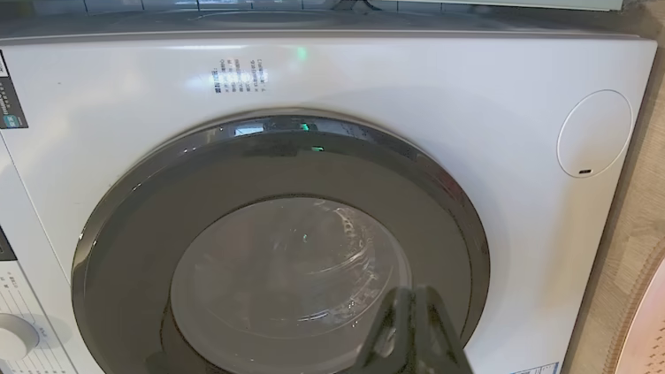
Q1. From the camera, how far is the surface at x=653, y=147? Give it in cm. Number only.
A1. 53

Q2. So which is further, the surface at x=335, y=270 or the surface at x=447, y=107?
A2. surface at x=335, y=270

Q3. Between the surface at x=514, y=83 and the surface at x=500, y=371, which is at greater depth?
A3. surface at x=500, y=371

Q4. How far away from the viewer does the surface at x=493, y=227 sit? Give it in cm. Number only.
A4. 56

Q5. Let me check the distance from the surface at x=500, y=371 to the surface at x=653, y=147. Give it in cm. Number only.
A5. 43

